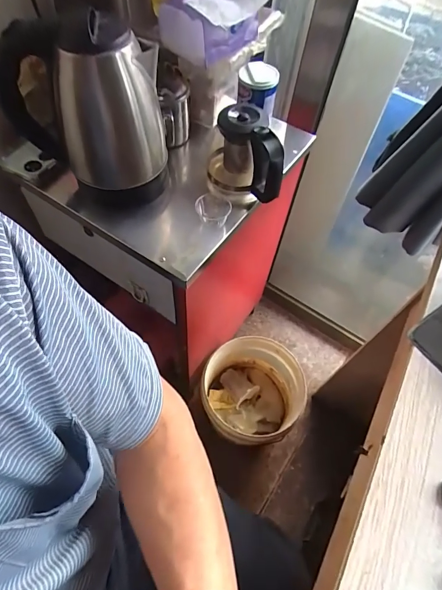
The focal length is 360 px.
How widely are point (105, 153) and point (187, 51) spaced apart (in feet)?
0.731

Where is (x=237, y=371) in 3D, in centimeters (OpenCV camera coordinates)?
(5.1, 23.7, 113.3)

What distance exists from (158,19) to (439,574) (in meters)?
0.732

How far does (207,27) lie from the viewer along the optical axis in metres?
0.479

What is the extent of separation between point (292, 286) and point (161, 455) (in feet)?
3.357

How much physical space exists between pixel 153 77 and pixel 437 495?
0.560m

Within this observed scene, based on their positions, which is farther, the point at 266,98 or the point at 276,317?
the point at 276,317

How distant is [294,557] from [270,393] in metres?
0.559

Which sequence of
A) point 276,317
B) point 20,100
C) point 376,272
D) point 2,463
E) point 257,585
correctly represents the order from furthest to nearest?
point 276,317
point 376,272
point 257,585
point 20,100
point 2,463

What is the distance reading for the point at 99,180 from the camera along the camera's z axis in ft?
1.733

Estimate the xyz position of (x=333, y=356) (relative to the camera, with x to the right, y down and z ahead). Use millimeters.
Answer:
(379, 206, 1238)

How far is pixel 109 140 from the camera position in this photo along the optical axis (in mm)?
492

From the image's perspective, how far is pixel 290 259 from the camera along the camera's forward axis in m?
1.254

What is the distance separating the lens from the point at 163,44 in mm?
577

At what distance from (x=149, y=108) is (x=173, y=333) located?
39.2cm

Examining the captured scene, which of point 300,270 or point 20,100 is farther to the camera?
point 300,270

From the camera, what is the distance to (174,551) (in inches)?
11.08

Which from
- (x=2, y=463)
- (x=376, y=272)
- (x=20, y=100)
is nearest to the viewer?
(x=2, y=463)

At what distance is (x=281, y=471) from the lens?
1036 millimetres

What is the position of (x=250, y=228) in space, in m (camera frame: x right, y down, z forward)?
(0.080, -0.183, 1.004)

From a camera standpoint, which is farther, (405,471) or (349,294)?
(349,294)

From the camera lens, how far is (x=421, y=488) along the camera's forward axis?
0.355 metres

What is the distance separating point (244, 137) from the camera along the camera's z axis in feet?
1.762
